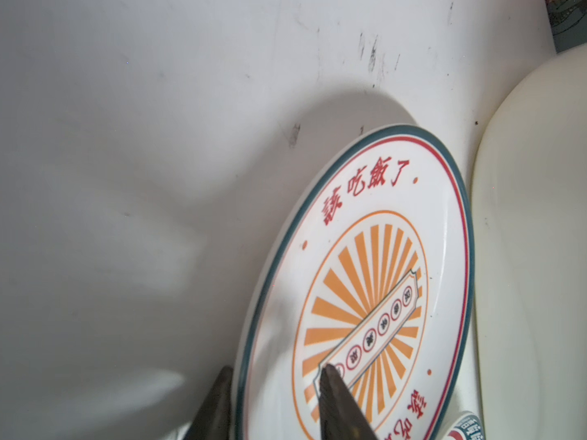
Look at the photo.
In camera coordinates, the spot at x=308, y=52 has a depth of 10 cm.
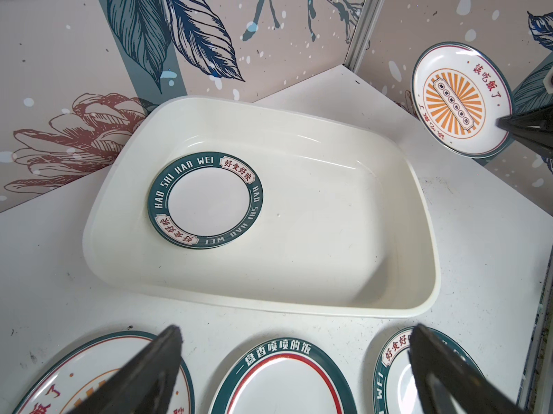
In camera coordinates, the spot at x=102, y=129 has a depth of 42 cm.
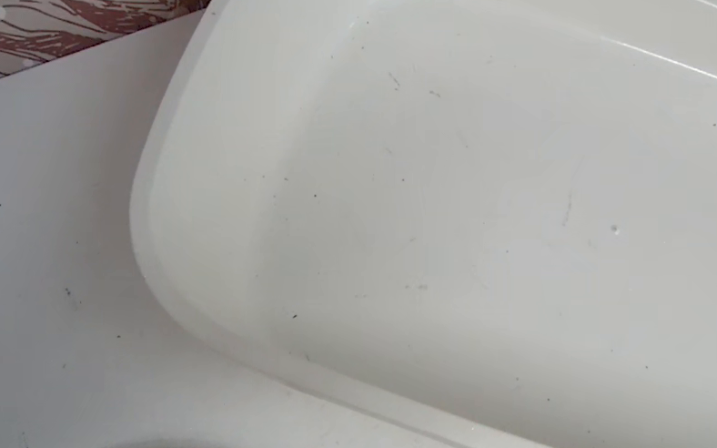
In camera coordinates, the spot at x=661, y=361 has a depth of 32 cm.
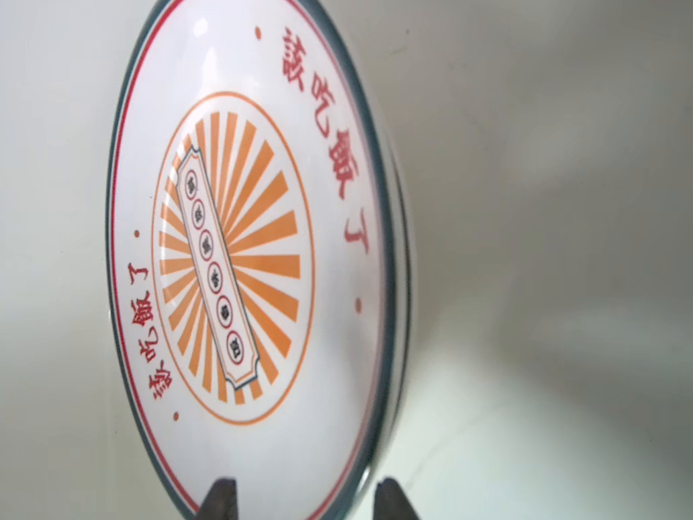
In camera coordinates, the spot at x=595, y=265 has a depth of 10 cm.
